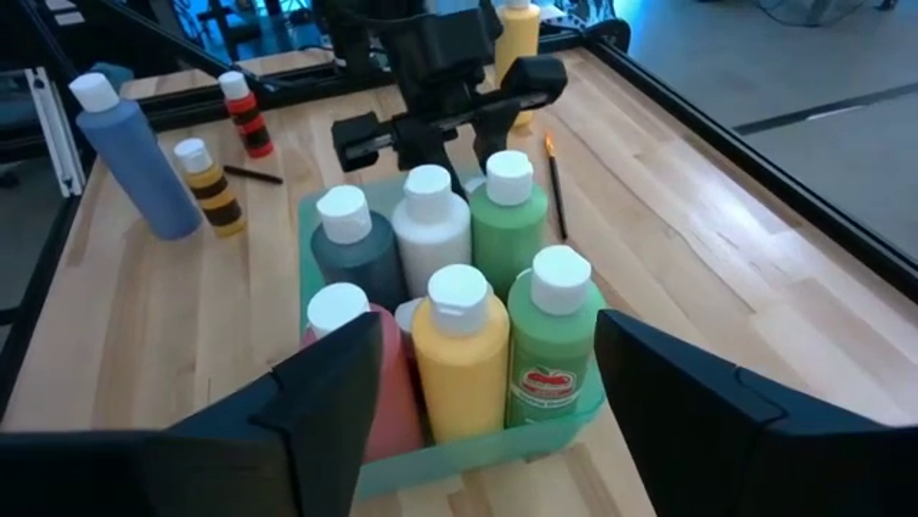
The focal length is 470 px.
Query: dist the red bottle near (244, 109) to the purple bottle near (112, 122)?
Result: 160 mm
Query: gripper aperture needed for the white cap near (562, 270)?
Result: 25 mm
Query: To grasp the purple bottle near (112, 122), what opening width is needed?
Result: 49 mm
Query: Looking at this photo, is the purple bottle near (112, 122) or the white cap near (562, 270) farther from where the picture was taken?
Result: The purple bottle
